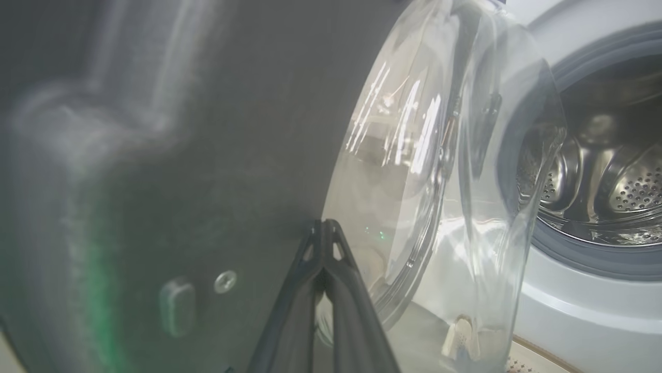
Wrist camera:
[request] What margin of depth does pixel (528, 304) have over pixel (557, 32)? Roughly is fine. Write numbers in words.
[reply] one hundred forty-four millimetres
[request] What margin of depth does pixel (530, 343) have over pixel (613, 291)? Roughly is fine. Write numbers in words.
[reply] ninety-four millimetres
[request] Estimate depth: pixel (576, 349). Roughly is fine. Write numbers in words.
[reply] four hundred twenty-four millimetres
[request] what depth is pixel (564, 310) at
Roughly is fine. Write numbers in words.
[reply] four hundred twenty-two millimetres
